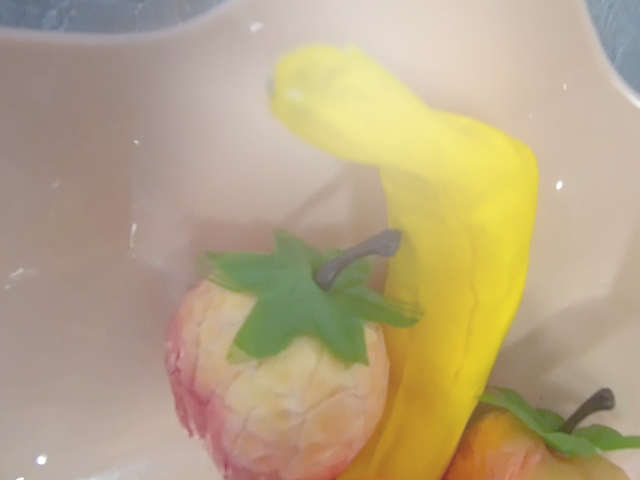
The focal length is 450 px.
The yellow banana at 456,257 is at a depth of 8.3 cm.
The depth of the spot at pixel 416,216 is 8.3 cm.
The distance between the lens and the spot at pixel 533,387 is 12.7 cm.
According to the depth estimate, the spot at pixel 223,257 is 9.8 cm from the camera.
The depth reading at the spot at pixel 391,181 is 8.2 cm.
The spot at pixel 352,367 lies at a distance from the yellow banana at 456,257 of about 2.8 cm.
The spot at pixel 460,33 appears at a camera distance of 9.5 cm.
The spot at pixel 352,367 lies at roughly 8.7 cm from the camera.
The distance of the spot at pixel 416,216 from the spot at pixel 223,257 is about 4.1 cm.
